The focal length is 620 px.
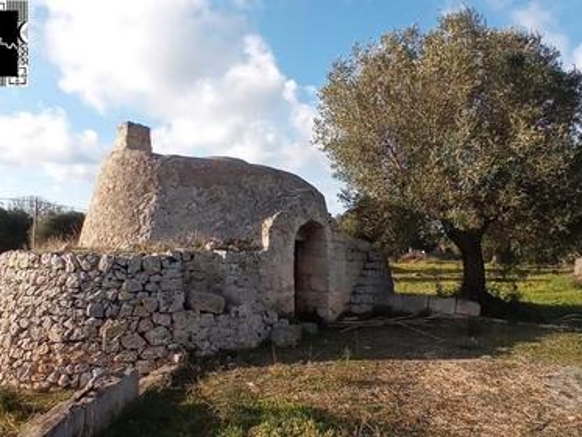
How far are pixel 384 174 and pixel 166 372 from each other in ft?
26.0

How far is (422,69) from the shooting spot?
1459cm

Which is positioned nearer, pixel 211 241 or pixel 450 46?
pixel 211 241

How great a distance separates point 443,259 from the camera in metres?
39.0

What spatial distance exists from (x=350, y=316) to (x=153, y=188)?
5.33m

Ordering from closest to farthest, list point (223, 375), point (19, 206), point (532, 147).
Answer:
1. point (223, 375)
2. point (532, 147)
3. point (19, 206)

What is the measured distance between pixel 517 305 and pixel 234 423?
10.8 meters

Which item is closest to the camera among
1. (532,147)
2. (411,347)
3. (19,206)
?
(411,347)

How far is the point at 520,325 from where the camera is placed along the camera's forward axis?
1324 centimetres

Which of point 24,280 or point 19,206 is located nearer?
point 24,280

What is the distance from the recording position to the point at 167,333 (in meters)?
10.5

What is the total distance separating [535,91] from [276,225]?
7.41 meters

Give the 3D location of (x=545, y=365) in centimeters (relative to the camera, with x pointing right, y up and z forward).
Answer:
(399, -231, 970)

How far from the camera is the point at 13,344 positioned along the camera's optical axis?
1090cm

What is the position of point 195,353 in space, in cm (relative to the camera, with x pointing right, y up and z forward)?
(-160, -227, 1048)

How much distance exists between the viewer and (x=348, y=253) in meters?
14.8

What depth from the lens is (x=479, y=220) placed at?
45.1 feet

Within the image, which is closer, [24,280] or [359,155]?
[24,280]

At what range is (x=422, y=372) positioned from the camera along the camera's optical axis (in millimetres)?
9267

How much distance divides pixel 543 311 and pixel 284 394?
10180 millimetres

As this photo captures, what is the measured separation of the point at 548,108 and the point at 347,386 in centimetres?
1027

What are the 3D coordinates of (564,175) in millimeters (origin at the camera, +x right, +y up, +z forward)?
(5853, 919, 13262)

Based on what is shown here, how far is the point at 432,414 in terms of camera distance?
24.0 ft
